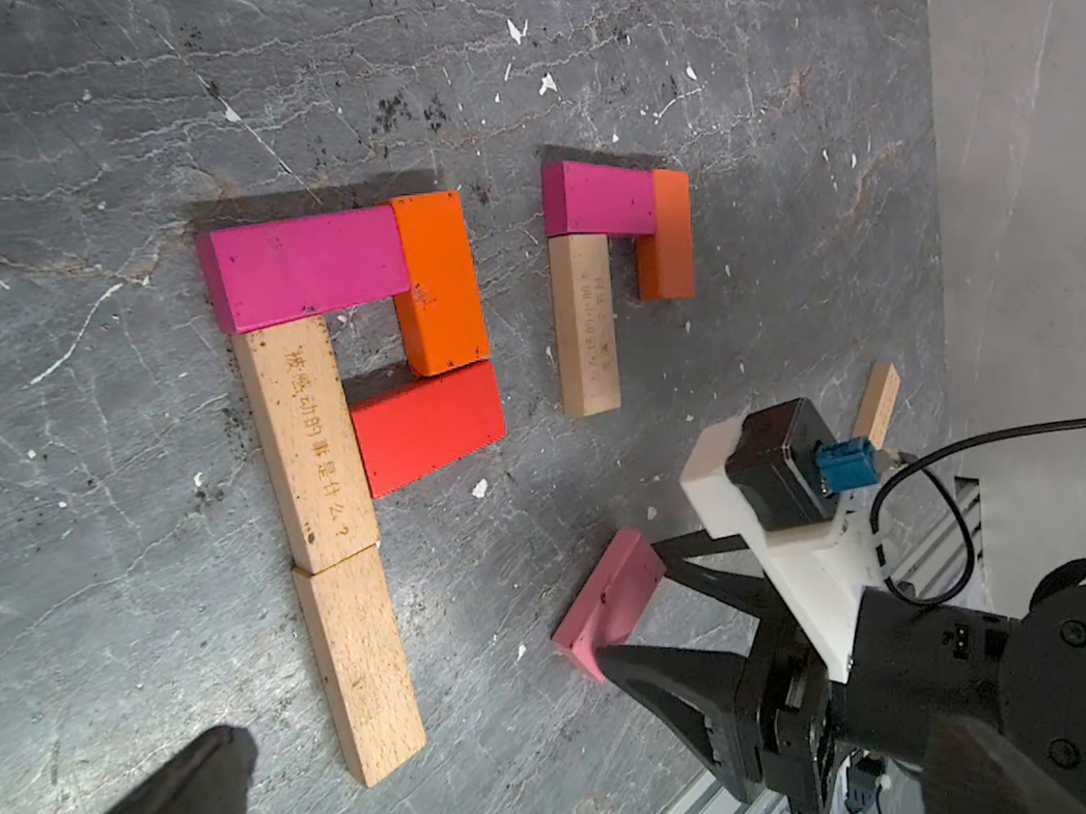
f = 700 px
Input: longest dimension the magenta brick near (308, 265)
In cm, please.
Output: Approximately 6.0 cm
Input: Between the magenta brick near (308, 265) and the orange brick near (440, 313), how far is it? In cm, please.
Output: Approximately 4.9 cm
